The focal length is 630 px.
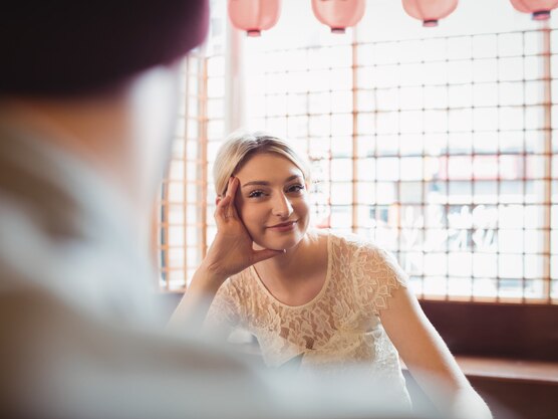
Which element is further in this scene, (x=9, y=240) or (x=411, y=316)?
(x=411, y=316)

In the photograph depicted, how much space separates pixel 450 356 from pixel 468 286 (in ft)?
6.48

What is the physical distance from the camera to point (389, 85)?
3.34m

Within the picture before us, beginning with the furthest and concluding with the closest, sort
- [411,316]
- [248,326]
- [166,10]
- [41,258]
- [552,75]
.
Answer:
1. [552,75]
2. [248,326]
3. [411,316]
4. [166,10]
5. [41,258]

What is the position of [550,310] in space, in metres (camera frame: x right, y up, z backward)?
(1.33, -0.50, -3.11)

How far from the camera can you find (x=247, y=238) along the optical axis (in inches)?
68.9

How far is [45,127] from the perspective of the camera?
0.26m

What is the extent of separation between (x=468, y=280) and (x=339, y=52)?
141 cm

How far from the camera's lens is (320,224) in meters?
3.34

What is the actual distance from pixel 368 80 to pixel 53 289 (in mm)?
3281

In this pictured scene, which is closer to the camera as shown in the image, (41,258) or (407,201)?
(41,258)

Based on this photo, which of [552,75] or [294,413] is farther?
[552,75]

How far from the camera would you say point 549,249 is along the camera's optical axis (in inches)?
122

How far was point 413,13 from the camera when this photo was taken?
2.35 metres

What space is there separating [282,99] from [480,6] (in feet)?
3.74

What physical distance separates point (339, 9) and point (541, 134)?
141cm

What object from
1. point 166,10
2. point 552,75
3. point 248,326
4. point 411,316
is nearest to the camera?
point 166,10

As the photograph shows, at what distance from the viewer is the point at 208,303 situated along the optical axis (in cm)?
174

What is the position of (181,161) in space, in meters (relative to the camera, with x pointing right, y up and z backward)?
(-0.53, 0.26, -3.39)

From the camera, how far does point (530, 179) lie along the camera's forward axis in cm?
303

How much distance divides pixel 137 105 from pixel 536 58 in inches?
128

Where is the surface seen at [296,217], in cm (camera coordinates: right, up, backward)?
(5, -2, -167)

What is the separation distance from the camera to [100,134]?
0.92 ft
